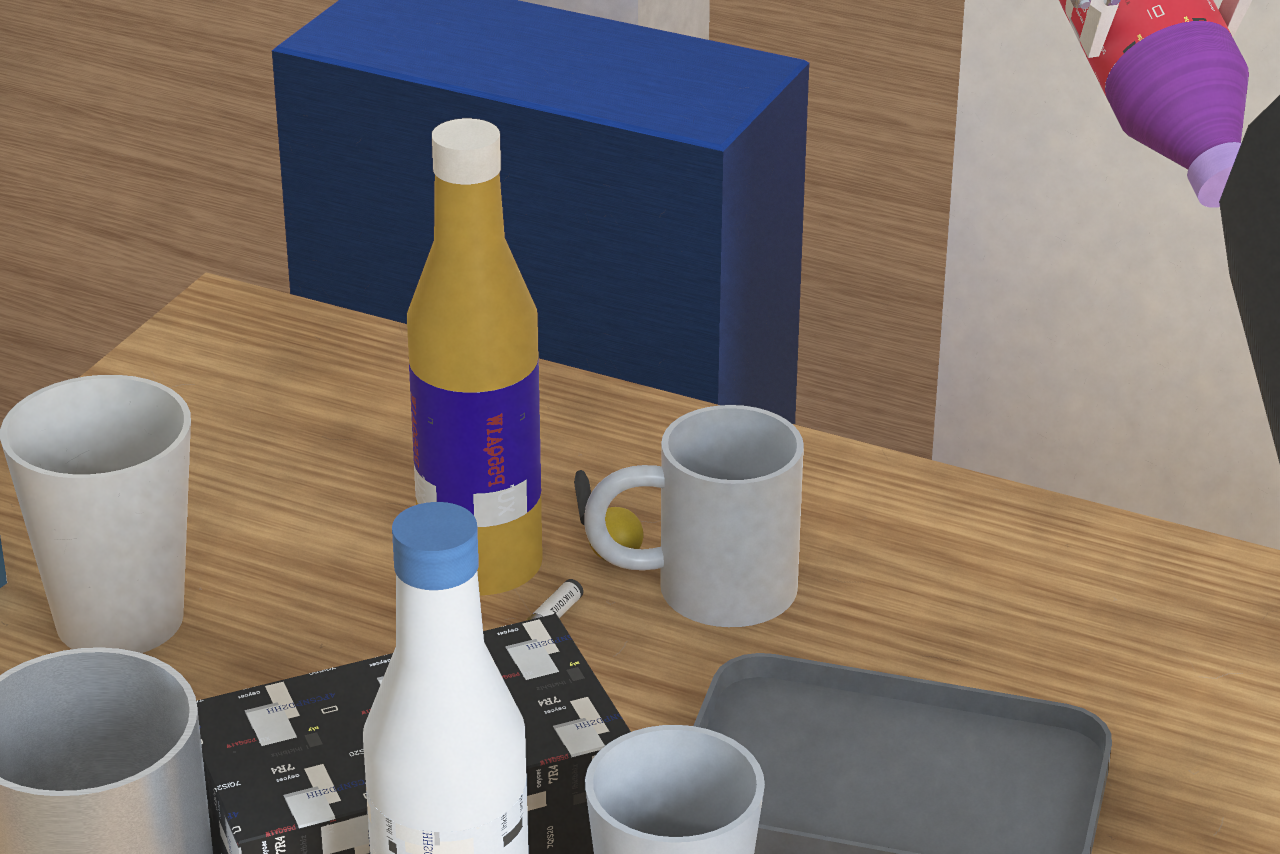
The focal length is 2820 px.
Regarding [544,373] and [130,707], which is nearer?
[130,707]

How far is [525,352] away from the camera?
50.61 inches

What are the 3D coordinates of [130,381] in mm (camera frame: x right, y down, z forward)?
(-235, -21, 1301)

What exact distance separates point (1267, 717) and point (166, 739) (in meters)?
0.491

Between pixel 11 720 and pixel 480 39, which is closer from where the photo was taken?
pixel 11 720

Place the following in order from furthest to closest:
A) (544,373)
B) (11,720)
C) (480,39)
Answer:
1. (480,39)
2. (544,373)
3. (11,720)

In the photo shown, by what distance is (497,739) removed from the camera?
1026 mm

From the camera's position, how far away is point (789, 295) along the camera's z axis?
274.2 centimetres

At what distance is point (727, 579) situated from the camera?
51.55 inches

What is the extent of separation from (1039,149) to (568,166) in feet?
1.434

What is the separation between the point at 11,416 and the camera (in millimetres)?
1274

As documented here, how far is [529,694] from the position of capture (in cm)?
118.3

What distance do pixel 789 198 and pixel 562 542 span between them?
4.375 ft

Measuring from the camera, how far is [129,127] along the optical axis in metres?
3.801

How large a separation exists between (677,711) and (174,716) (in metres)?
0.250

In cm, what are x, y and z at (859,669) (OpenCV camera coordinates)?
(9.9, 11.0, 127.4)

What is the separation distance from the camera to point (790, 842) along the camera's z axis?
46.61 inches
